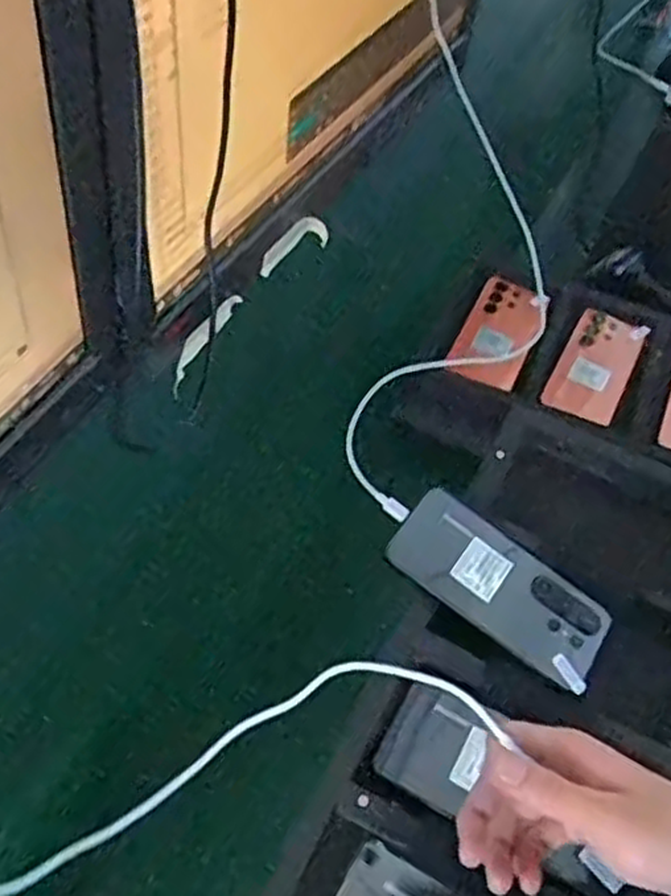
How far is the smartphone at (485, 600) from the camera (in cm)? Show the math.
Edge pixels: (405, 518), (595, 659)
Physical span across the view ≈ 17.7 cm
Span in the image = √((595 − 405)² + (659 − 518)²) = 237 px
Focal length ≈ 830 px
Distance = focal length × physical span ÷ span in the image = 830 × 17.7 ÷ 237 = 62.0 cm
